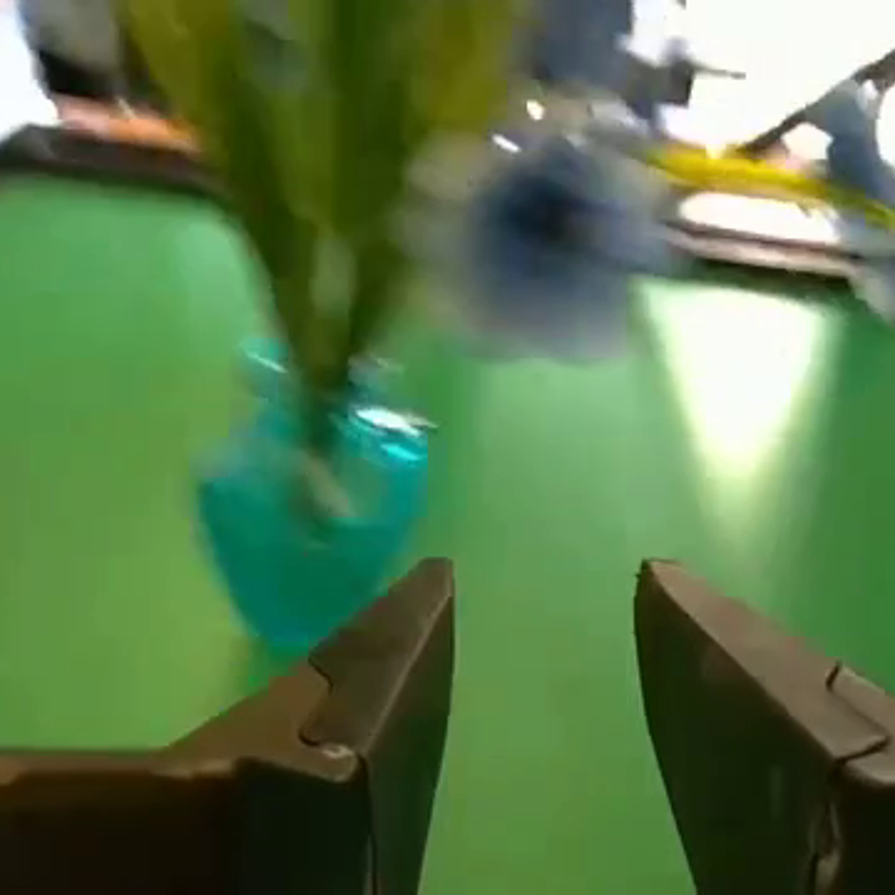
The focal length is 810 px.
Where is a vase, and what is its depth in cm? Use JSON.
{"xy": [309, 513], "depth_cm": 26.6}
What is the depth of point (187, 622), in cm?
33.1
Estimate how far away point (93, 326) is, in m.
0.483
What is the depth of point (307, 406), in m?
0.256
